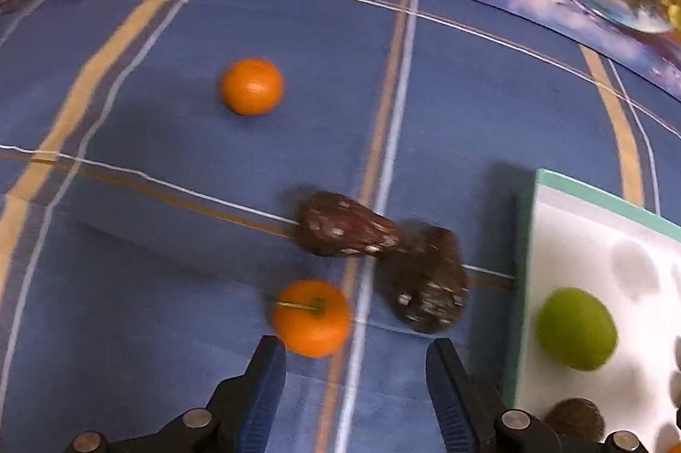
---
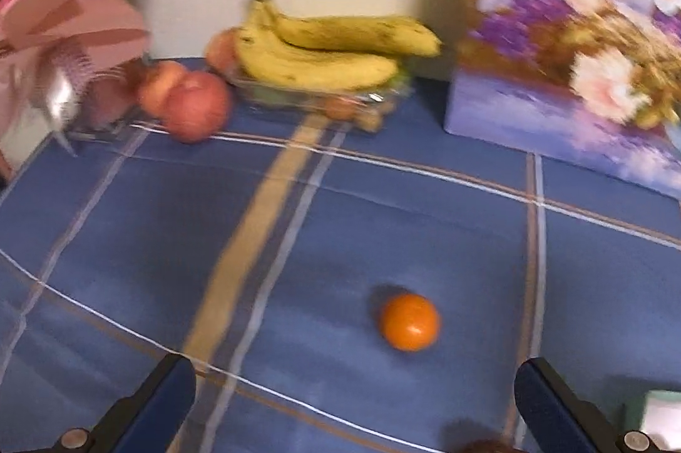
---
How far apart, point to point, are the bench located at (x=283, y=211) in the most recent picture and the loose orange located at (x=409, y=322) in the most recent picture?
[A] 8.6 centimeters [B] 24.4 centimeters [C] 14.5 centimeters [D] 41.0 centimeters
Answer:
C
